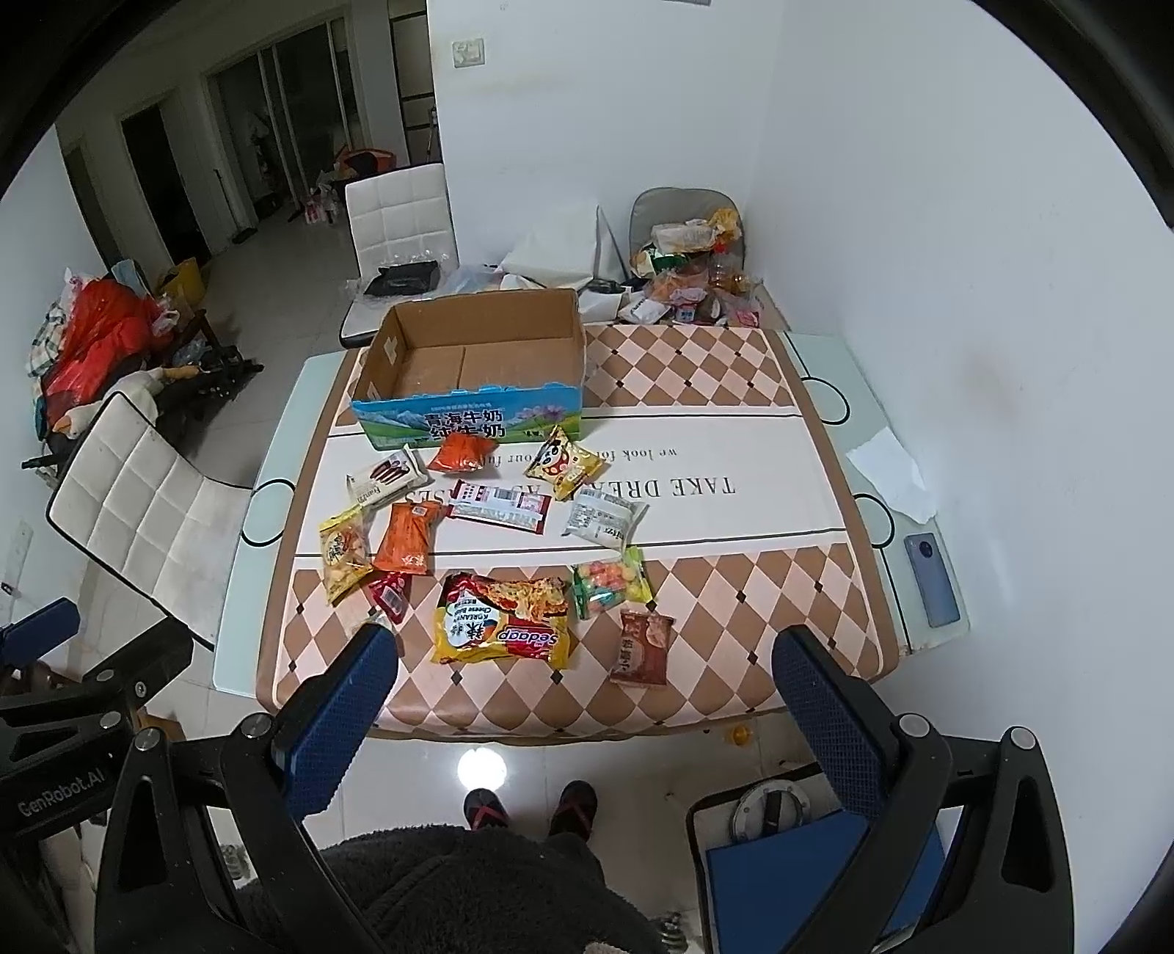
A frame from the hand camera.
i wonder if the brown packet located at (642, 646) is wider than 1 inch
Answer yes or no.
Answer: yes
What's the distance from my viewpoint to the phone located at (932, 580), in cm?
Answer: about 52.6 centimeters
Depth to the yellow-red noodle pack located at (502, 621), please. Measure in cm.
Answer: about 47.8 centimeters
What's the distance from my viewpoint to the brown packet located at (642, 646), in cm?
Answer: about 49.0 centimeters
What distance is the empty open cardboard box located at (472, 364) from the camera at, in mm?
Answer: about 739 millimeters
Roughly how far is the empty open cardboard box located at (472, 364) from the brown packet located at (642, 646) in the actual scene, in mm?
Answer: about 533 millimeters
